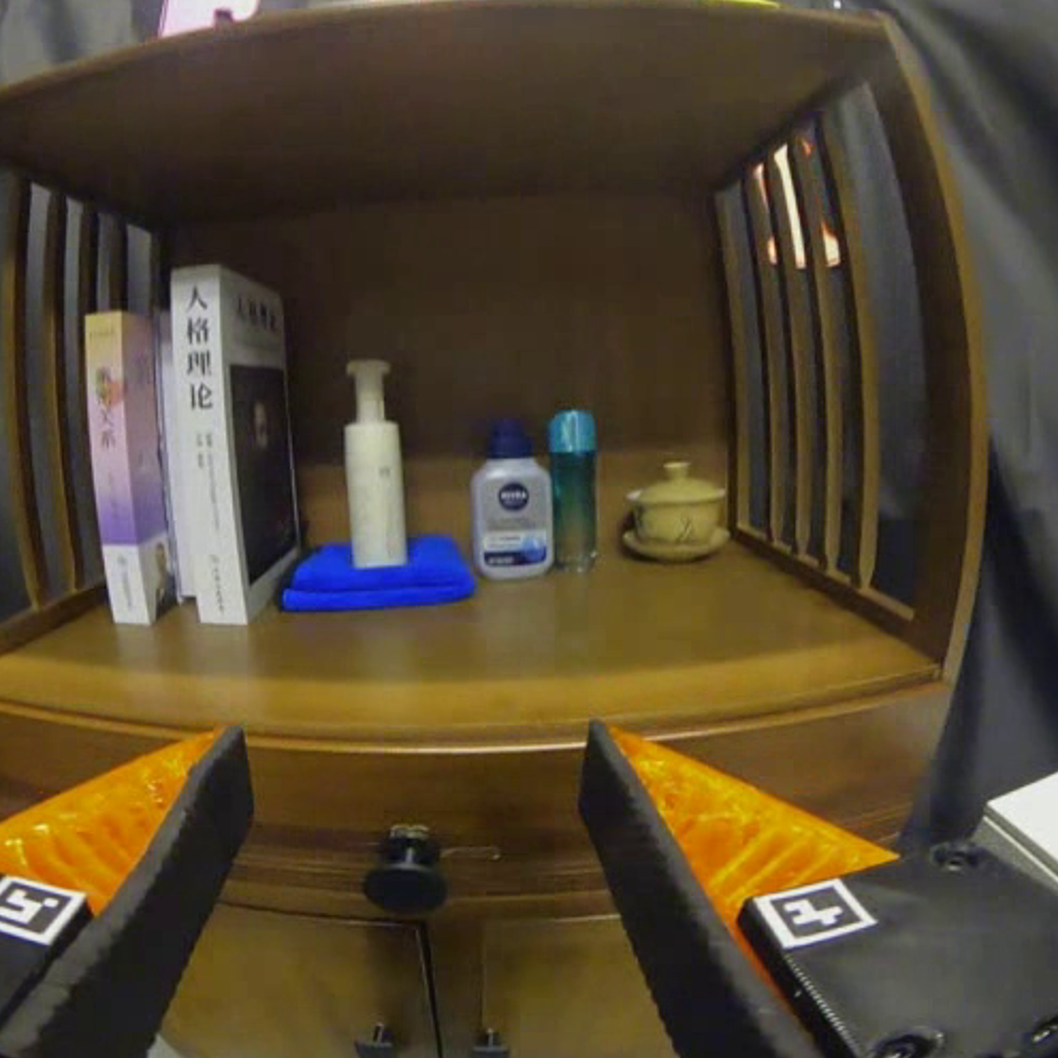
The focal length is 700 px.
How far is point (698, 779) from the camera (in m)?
0.11
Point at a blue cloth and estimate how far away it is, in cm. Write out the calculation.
Position in the image: (423, 581)
Opposite edges: (291, 581), (465, 566)
Span in the image = sqrt((465 - 291)^2 + (581 - 566)^2) = 175 px
Actual span: about 12.1 cm
Distance from the camera = focal length * actual span / span in the image = 700 * 12.1 / 175 = 48.4 cm
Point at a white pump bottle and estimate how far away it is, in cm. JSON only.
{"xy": [376, 495], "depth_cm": 52.5}
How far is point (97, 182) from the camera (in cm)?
45.1
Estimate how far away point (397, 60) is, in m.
0.33
